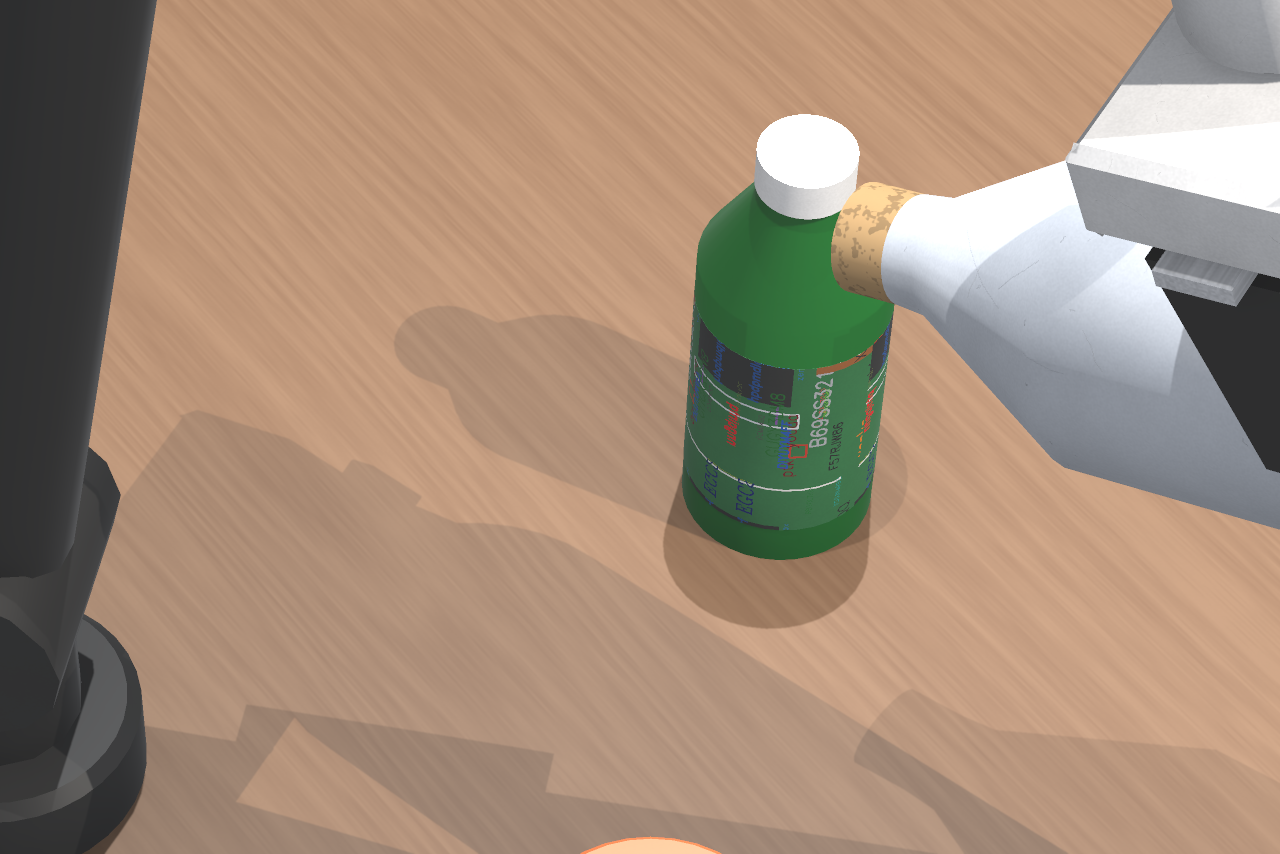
Now determine: the point at (1103, 249) or the point at (144, 129), which is farther from the camera?
point at (144, 129)
For this image, determine the depth of the point at (740, 457). Report lengths in cm.
128
What's the camera's distance to the point at (783, 333)? Report lengths in cm.
123
depth from camera for the bottle at (783, 357)
Report lengths in cm.
124
What is the depth value of the point at (722, 239)? Report lengths in cm.
124
Estimate how far from the lens the point at (66, 824) is. Report lengths in cm.
121
Estimate how far from the lens the point at (706, 253) is. Report lengths in cm.
124
